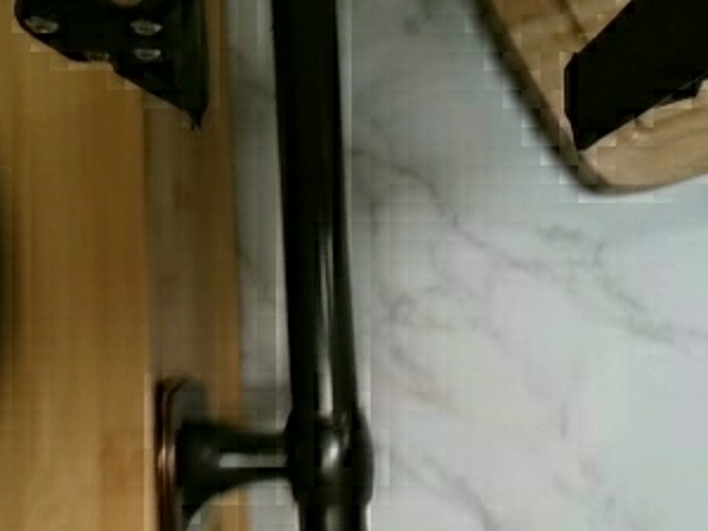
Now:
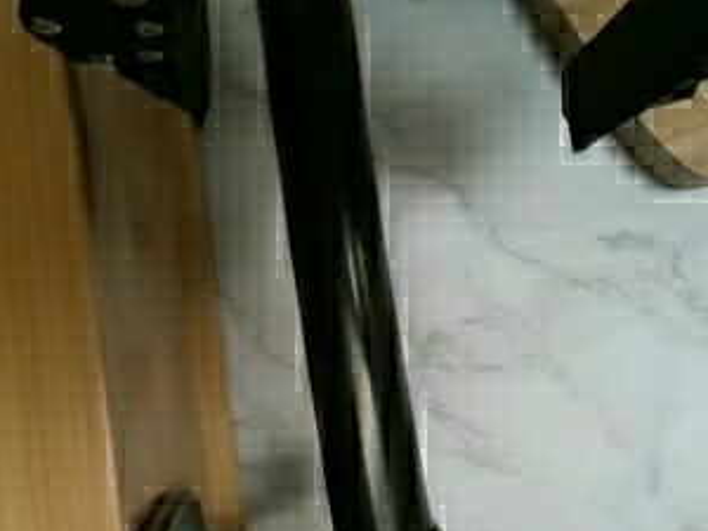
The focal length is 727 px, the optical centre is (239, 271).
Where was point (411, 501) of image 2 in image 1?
[348, 388]
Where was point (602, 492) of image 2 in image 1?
[522, 430]
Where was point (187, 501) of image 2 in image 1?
[195, 388]
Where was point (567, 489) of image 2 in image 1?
[494, 426]
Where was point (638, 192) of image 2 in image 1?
[572, 198]
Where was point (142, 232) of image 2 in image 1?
[181, 193]
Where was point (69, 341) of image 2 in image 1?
[127, 245]
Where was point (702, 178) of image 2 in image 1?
[622, 188]
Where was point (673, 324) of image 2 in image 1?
[590, 304]
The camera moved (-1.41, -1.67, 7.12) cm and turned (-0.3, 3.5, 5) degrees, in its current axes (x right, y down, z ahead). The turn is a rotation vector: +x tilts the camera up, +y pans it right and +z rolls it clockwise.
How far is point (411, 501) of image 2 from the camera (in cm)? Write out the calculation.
Match in image 1: (348, 388)
Lens distortion: small
Without the rotation = (348, 388) rotated by (0.3, -3.5, -5) degrees = (312, 375)
Parallax in y = 375 - 501 = -126 px
Pixels from centre = 375 - 271 = 104 px
Depth = (focal length * move down - pixels from centre * move ahead) / parallax = (727 * (-1.67) - 104 * 7.12) / (-126) = (-1214.09 - 740.48) / (-126) = -1954.57 / (-126) = 15.5 cm
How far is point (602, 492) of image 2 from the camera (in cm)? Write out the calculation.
Match in image 1: (522, 430)
Lens distortion: small
Without the rotation = (522, 430) rotated by (0.3, -3.5, -5) degrees = (484, 400)
Parallax in x = 484 - 602 = -118 px
Pixels from centre = 484 - 239 = 245 px
Depth = (focal length * move right - pixels from centre * move ahead) / parallax = (727 * (-1.41) - 245 * 7.12) / (-118) = (-1025.07 - 1744.4) / (-118) = -2769.47 / (-118) = 23.5 cm
